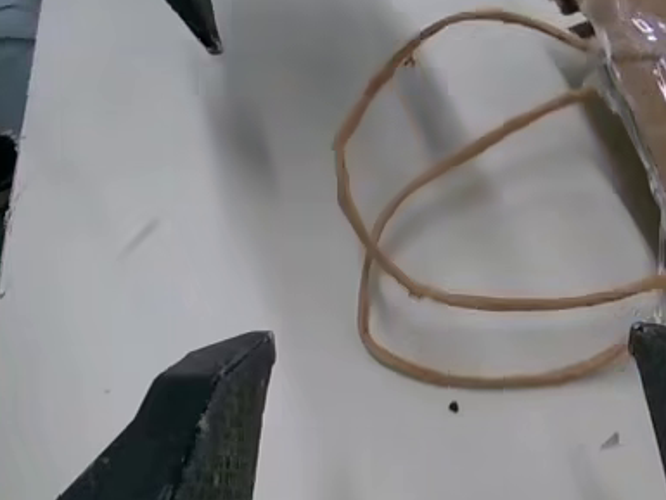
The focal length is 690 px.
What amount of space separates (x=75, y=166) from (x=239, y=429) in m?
0.17

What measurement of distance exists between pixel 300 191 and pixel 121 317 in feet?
0.22

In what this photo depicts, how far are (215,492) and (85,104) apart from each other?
0.21m

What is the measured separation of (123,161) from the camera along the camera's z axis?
23.4 centimetres

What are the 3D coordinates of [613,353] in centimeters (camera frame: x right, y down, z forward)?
(7.5, 2.8, 17.6)

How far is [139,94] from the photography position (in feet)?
0.84

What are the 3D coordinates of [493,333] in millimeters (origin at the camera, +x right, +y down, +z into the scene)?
(44, 23, 183)

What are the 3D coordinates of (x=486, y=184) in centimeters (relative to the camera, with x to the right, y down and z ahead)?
(5.0, -2.1, 21.7)

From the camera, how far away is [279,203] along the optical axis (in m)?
0.22

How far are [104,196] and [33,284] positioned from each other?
0.120 feet

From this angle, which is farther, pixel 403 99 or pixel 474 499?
pixel 403 99

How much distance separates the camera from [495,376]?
0.17 meters

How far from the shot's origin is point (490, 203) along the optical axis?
0.695 ft

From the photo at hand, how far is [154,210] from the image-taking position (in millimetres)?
220

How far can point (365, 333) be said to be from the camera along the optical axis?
7.29 inches

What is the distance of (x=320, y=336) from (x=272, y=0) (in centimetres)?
16.1

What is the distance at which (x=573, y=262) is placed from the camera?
196 mm

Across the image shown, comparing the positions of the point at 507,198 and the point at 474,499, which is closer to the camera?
the point at 474,499

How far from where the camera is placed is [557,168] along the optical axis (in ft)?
0.72

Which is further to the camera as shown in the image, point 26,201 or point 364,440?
point 26,201

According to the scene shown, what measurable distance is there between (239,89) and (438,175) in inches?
3.23
